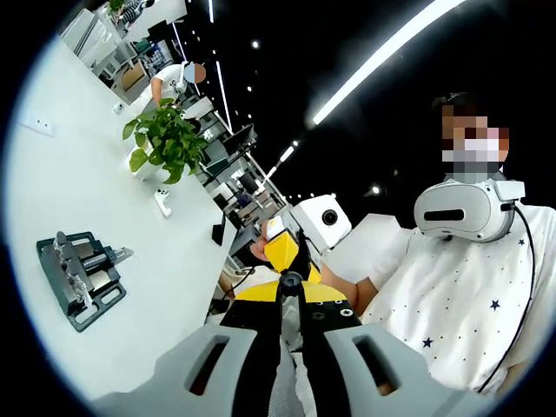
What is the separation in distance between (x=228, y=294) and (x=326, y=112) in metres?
2.572

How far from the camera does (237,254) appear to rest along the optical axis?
2.562 metres

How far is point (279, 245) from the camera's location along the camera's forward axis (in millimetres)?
161

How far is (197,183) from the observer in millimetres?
1464

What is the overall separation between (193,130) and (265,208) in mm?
4175

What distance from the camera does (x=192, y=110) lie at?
15.493 ft

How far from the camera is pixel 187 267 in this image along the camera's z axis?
0.487 metres

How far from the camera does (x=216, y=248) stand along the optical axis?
870 millimetres

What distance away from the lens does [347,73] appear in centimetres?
195.0

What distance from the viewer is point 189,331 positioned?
0.281 metres

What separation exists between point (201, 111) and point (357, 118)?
478.3cm

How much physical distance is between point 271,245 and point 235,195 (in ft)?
13.836

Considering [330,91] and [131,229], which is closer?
[131,229]

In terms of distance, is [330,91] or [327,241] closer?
[327,241]

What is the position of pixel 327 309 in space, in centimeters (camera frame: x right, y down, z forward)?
(2.0, 5.2, 7.7)

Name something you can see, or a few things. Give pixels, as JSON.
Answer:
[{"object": "stopper", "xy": [290, 281]}, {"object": "vise", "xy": [81, 273]}]

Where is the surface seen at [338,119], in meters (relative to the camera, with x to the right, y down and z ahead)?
(0.882, -1.420, 2.773)

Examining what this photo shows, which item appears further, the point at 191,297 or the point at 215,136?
the point at 215,136
